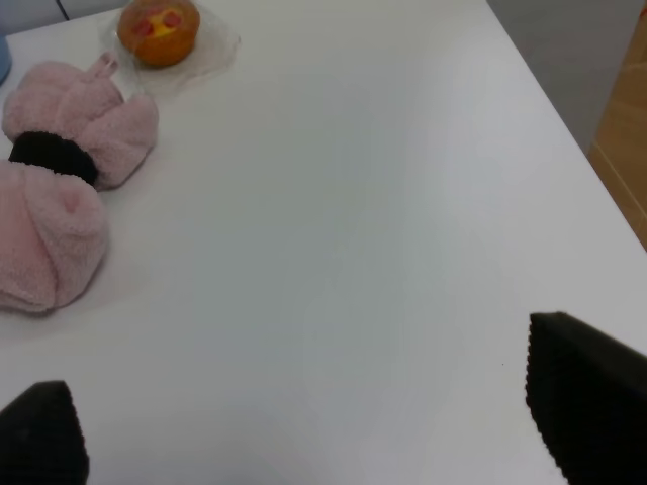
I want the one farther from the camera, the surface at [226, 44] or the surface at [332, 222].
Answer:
The surface at [226, 44].
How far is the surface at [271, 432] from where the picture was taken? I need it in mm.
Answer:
Approximately 336 millimetres.
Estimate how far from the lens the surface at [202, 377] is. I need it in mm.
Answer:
Approximately 360 millimetres.
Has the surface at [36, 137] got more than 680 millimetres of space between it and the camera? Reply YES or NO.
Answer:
NO.
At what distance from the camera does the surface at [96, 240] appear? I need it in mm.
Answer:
Approximately 373 millimetres.
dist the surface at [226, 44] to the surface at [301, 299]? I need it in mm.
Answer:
Approximately 282 millimetres.
